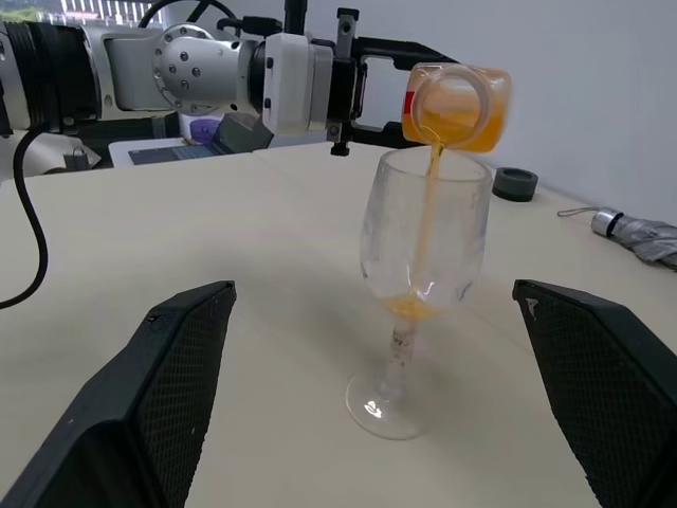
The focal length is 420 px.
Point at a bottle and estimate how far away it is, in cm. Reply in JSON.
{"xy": [457, 103], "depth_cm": 21.0}
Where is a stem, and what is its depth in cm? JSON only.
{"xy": [394, 385], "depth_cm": 29.6}
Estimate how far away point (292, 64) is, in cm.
20.5
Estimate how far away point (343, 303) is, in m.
0.391
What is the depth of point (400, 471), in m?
0.252
